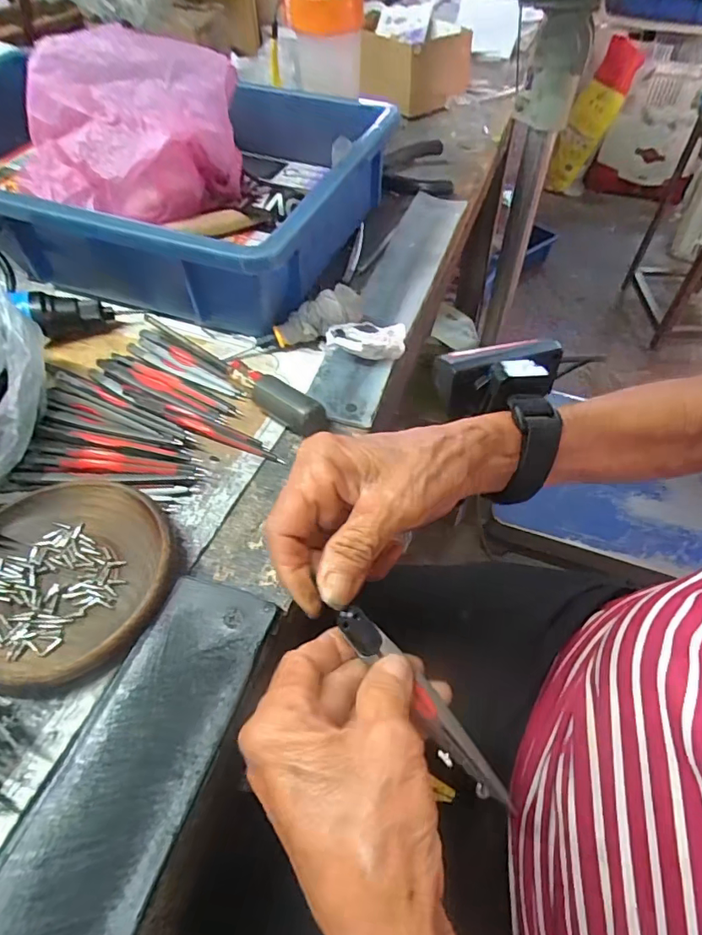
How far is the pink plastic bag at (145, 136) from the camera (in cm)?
43.5
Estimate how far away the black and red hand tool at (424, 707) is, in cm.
22.6
